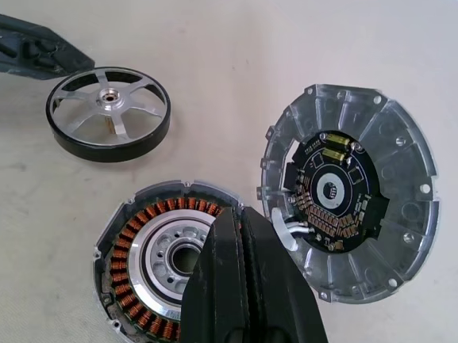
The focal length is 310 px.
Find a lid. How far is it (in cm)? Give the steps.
Pixel: (348, 167)
Endpoints: (297, 98), (409, 280)
Apparent size = sqrt((409 - 297)^2 + (280 - 98)^2) = 214 px
Physical size: about 8.4 cm
Depth = focal length * physical size / apparent size = 310 * 8.4 / 214 = 12.2 cm
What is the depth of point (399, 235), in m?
0.101
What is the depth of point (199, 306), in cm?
6.4
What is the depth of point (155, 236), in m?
0.160
